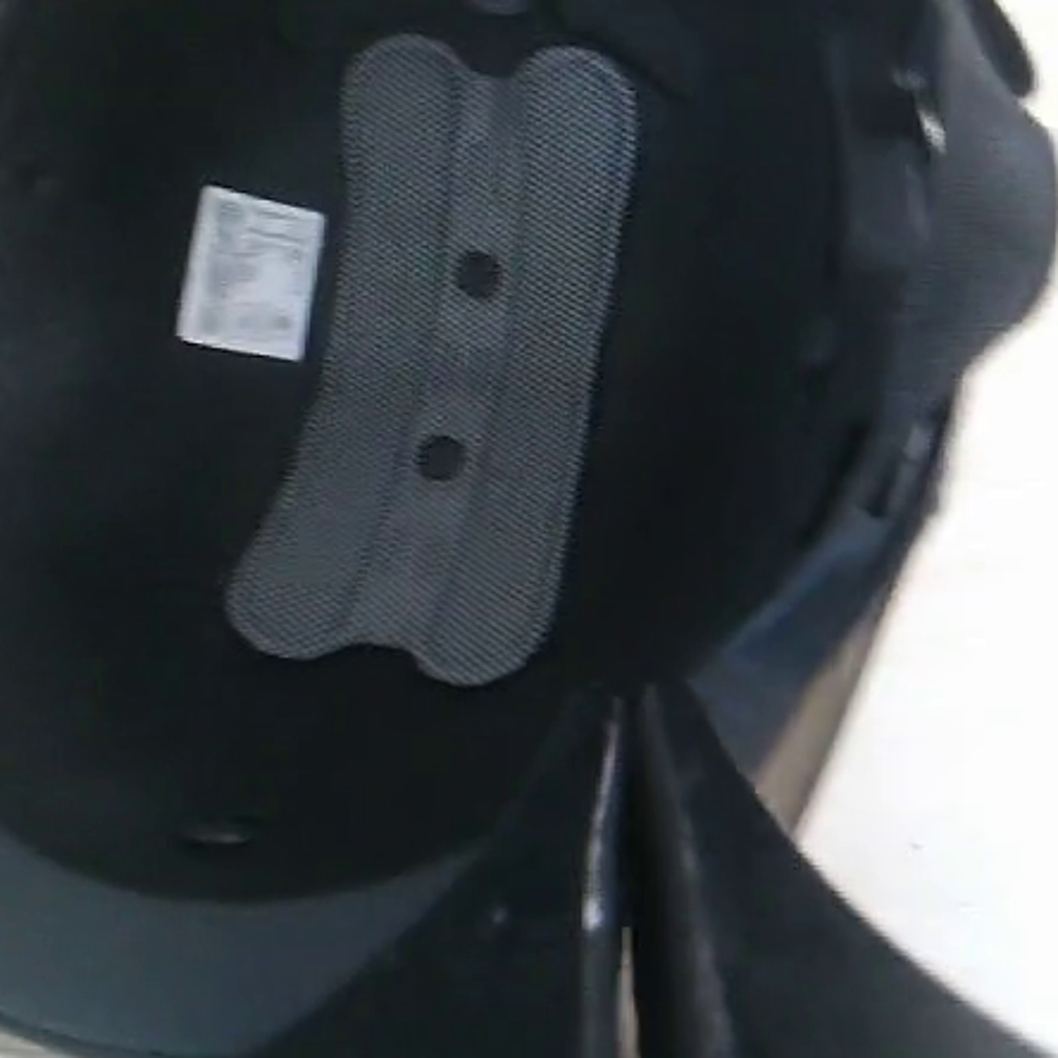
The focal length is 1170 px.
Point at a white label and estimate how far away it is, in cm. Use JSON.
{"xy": [251, 275], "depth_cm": 30.4}
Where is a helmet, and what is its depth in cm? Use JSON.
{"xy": [449, 415], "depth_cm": 29.9}
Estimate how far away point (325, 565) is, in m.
0.29
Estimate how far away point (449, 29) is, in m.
0.31
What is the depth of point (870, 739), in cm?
29.2
